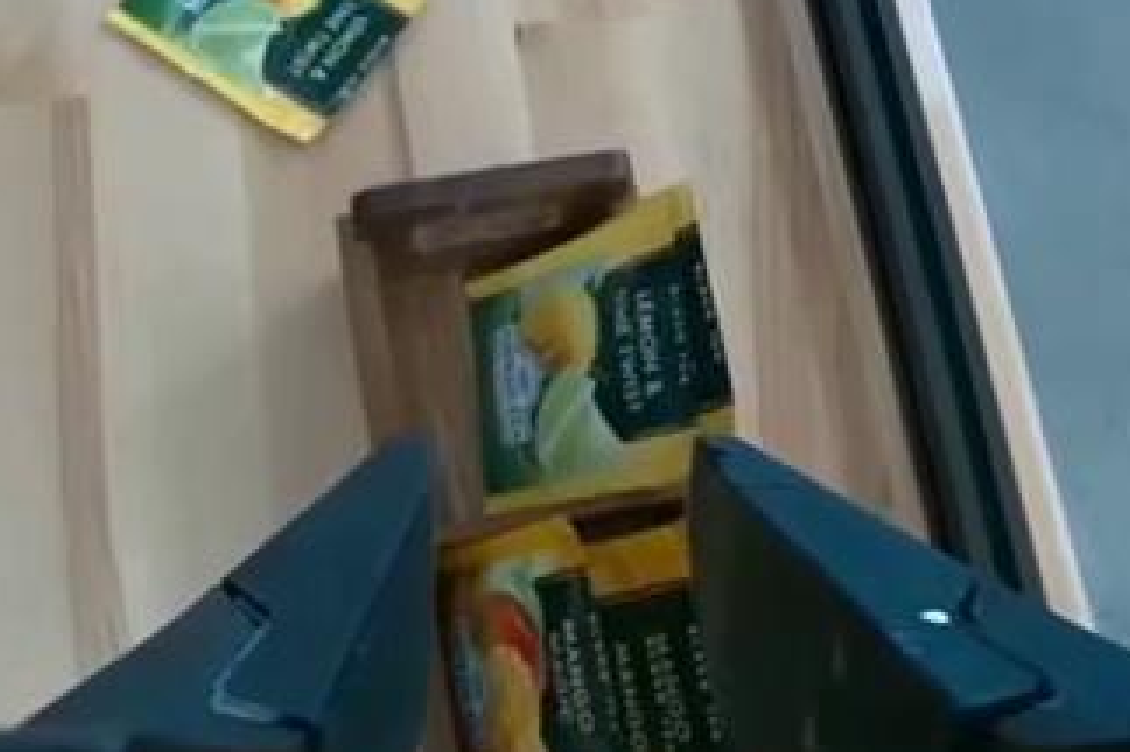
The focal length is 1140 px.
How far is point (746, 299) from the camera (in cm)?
34.1
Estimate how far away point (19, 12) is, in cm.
35.0
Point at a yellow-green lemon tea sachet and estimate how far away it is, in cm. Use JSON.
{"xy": [603, 379], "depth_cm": 27.8}
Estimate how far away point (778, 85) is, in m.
0.36
